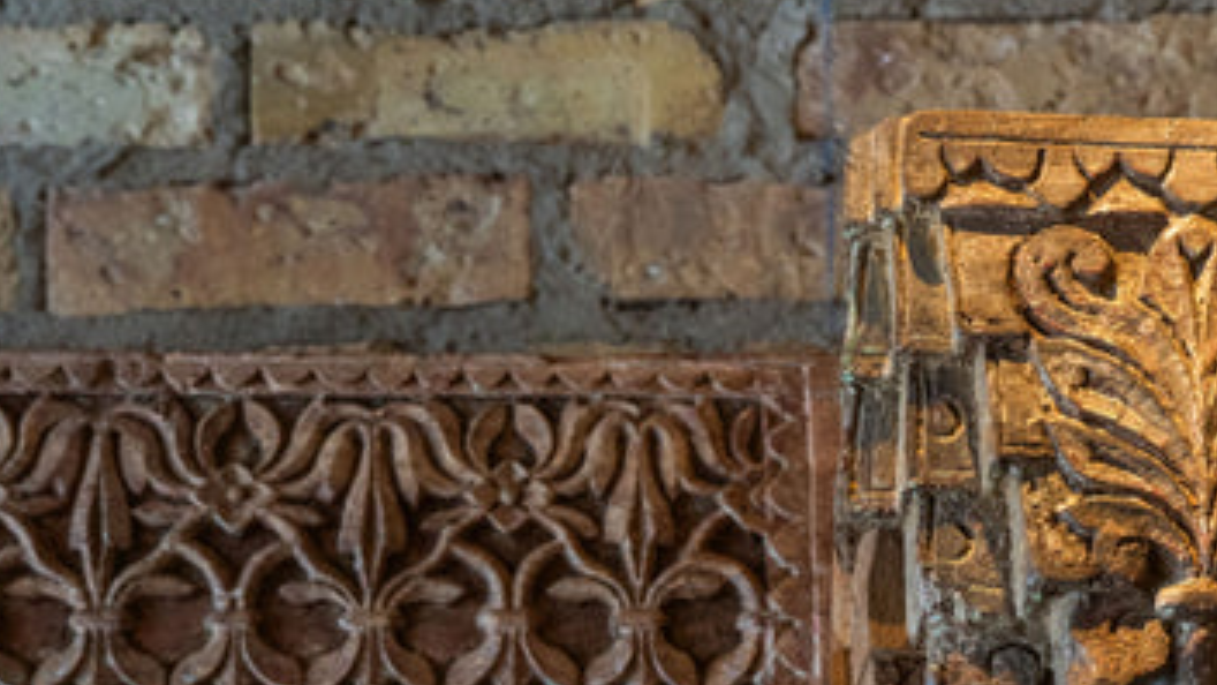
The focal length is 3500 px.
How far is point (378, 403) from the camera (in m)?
1.546
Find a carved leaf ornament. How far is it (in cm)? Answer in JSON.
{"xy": [1201, 441], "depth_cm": 123.6}
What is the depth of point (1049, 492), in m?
1.234
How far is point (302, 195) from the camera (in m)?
1.675
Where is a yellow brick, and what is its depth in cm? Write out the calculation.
Position in the image: (485, 84)
Endpoints: (254, 84), (720, 84)
Size in pixels = 720 - 254 = 466 px
Real size: about 22.6 cm
Distance = focal length * real size / size in pixels = 3500 * 22.6 / 466 = 169.7 cm
